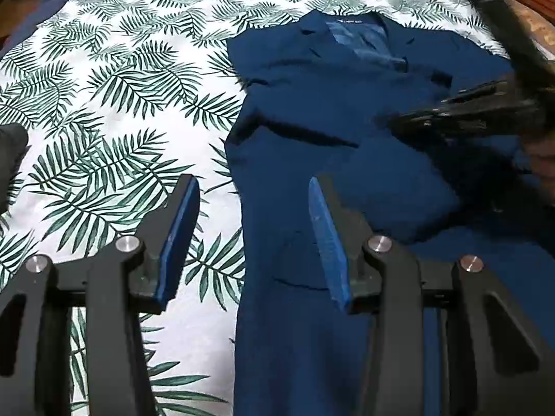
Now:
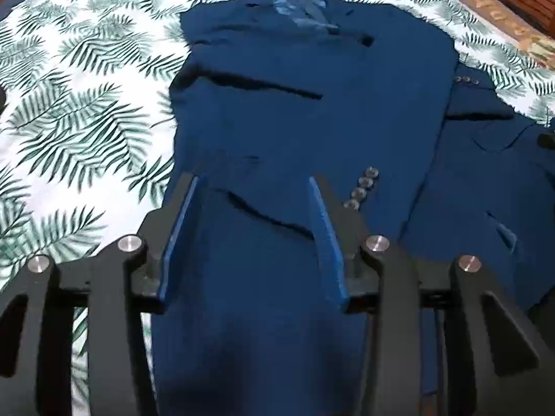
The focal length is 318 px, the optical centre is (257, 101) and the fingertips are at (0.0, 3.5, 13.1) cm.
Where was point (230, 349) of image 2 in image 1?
out of view
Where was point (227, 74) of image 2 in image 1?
[291, 126]
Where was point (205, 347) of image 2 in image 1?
out of view
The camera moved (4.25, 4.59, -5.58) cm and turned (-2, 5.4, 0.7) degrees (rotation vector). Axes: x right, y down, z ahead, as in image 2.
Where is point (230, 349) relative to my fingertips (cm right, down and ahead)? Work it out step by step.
Same point in image 1: out of view, so can't triangulate
Depth ≈ 13.9 cm
Right of the camera ≈ -1.5 cm
Down from the camera ≈ 14.0 cm
Offset = (right, down, depth) - fingertips = (-1.5, 14.0, 13.9) - (0.0, 3.5, 13.1) = (-1.5, 10.5, 0.8) cm
Between the fingers? no
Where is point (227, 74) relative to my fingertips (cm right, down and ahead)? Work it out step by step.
Same point in image 1: (291, 126)
Lens distortion: small
Corrected for the turn = (291, 126) rotated by (2, -5.4, -0.7) degrees = (261, 115)
Shift in y = 115 - 74 = 41 px
Pixels from centre = 115 - 101 = 14 px
Depth = (focal length × move down - pixels from centre × move ahead) / shift = (318 × 4.59 - 14 × (-5.58)) / 41 = (1459.62 - (-78.12)) / 41 = 1537.74 / 41 = 37.5 cm
Right of the camera = (x - centre x) × depth / focal length = (227 - 257) × 37.5 / 318 = -3.5 cm
Down from the camera = (y - centre y) × depth / focal length = (74 - 101) × 37.5 / 318 = -3.2 cm
Offset = (right, down, depth) - fingertips = (-3.5, -3.2, 37.5) - (0.0, 3.5, 13.1) = (-3.5, -6.7, 24.4) cm
Between the fingers? no
